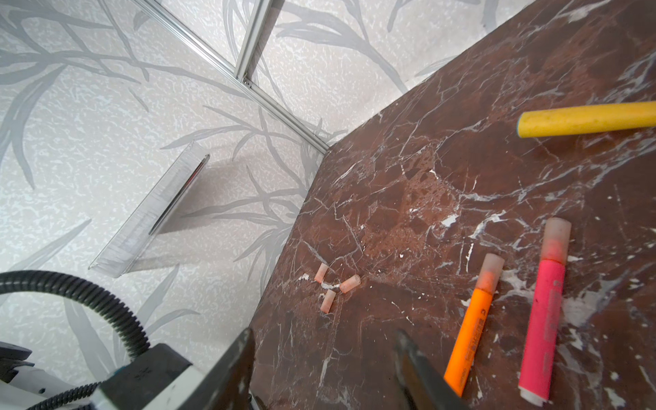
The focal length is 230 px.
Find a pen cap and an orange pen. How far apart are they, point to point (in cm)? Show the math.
Pen cap: pixel (557, 228), depth ≈ 19.3 cm
Orange pen: pixel (461, 360), depth ≈ 20.2 cm
Gap across the image ≈ 13.3 cm
Depth gap = 20.2 − 19.3 = 0.9 cm
Total distance = √(gap across the image² + depth gap²) = √(13.3² + 0.9²) = 13.3 cm
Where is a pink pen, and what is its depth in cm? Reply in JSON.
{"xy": [545, 311], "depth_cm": 17.4}
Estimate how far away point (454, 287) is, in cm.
24.9
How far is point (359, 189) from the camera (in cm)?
53.2
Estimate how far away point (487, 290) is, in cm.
21.4
